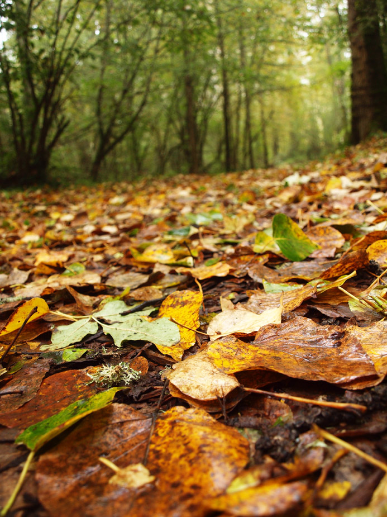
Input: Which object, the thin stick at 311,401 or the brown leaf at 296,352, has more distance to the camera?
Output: The brown leaf
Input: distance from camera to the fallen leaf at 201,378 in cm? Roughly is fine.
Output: Approx. 16 cm
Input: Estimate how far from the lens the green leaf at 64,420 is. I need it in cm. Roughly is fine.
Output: Approx. 15 cm
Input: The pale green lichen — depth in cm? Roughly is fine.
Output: Approx. 18 cm
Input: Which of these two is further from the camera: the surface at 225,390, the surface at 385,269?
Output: The surface at 385,269
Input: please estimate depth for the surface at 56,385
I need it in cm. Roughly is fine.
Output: Approx. 18 cm
